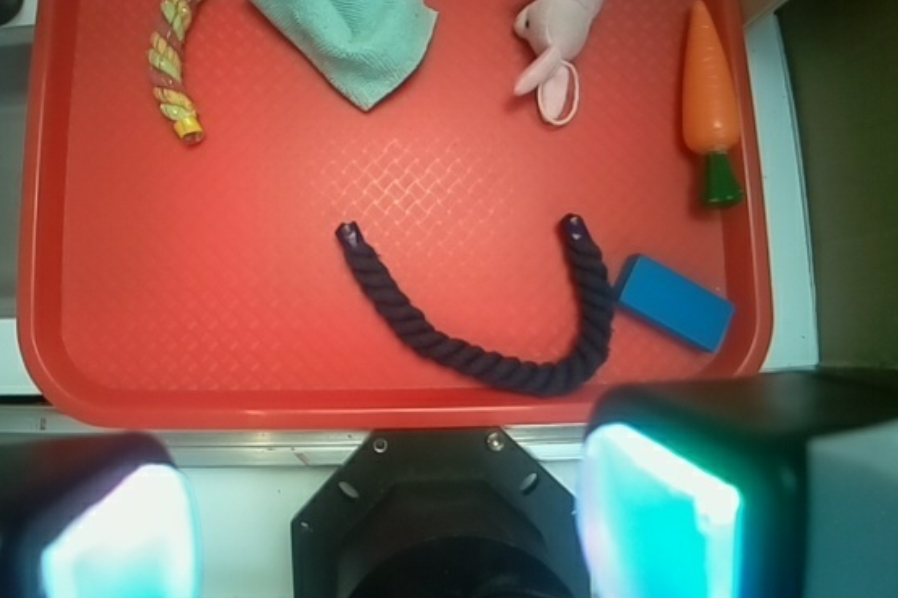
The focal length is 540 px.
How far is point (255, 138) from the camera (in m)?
0.298
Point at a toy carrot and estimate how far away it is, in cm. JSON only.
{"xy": [707, 99], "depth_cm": 28.7}
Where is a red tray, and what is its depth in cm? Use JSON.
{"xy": [388, 368], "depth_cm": 29.0}
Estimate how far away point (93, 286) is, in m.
0.290
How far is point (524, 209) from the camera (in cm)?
29.8
